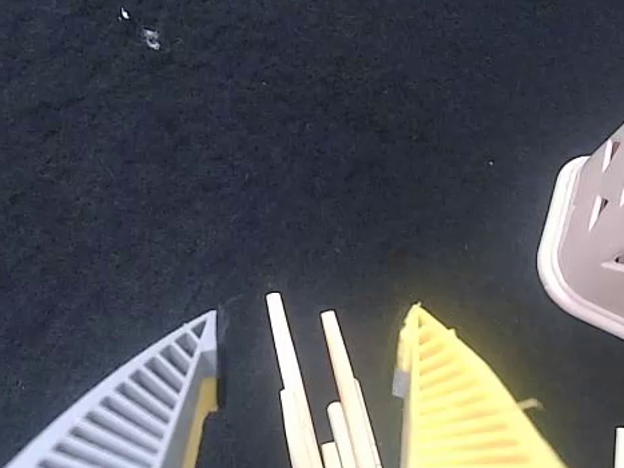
Q: Depth comparison between the surface at column 55, row 274 and the surface at column 197, row 383: which is farther?
A: The surface at column 55, row 274, I'd say.
Q: How much is the distance from the surface at column 90, row 189 to the surface at column 239, row 375? I need it in m. Roughly is fine.
A: Around 0.08 m.
Q: How far is the surface at column 183, row 262 from me, looking through this camera? I need it in m. Roughly is fine.
A: Its depth is about 0.20 m.
Q: Looking at this photo, is the surface at column 386, row 94 or the surface at column 239, row 375 farther from where the picture was taken?
A: the surface at column 386, row 94
